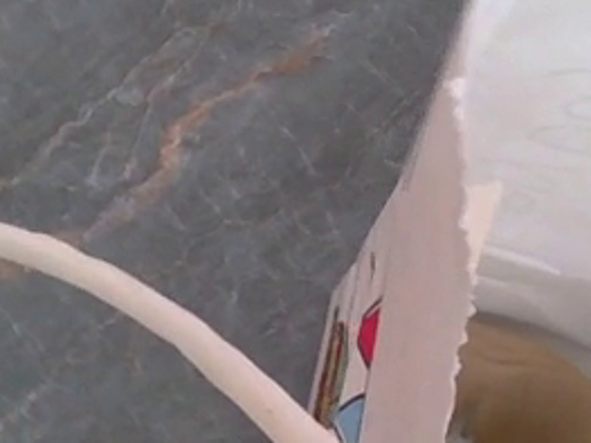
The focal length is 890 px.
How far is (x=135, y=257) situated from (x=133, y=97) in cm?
6.4

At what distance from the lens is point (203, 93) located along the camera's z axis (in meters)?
0.366

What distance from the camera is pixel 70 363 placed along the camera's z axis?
1.101 feet

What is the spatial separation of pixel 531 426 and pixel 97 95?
0.689 ft

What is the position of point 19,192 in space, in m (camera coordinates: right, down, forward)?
(-0.105, -0.010, 0.352)

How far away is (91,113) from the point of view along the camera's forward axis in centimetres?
36.1

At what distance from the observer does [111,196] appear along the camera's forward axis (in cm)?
35.3

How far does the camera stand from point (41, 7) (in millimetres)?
371

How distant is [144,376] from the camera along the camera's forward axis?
336 millimetres

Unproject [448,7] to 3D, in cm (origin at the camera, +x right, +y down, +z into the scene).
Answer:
(6.5, -8.8, 38.2)

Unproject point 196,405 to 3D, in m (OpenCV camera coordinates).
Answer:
(-0.037, 0.070, 0.333)

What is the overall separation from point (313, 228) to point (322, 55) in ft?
0.238

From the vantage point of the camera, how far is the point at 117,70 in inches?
14.43

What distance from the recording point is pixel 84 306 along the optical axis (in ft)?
1.120

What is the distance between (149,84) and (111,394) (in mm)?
123

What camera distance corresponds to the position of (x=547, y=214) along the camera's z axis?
0.661 feet

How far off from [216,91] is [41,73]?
0.068 m
